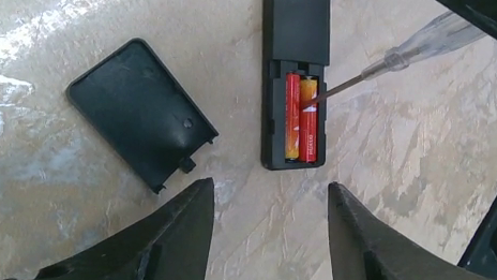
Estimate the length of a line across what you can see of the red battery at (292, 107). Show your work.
Real span: about 4.4 cm
Edge pixels: (291, 159), (293, 73)
Span in the image = sqrt((293 - 291)^2 + (159 - 73)^2) = 86 px
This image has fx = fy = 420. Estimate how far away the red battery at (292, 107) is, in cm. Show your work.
Depth = focal length * real span / span in the image = 420 * 4.4 / 86 = 21.5 cm
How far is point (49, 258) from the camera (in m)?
0.159
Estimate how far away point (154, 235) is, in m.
0.095
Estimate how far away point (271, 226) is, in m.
0.219
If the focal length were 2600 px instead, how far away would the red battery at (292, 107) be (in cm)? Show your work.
Depth = focal length * real span / span in the image = 2600 * 4.4 / 86 = 133.0 cm
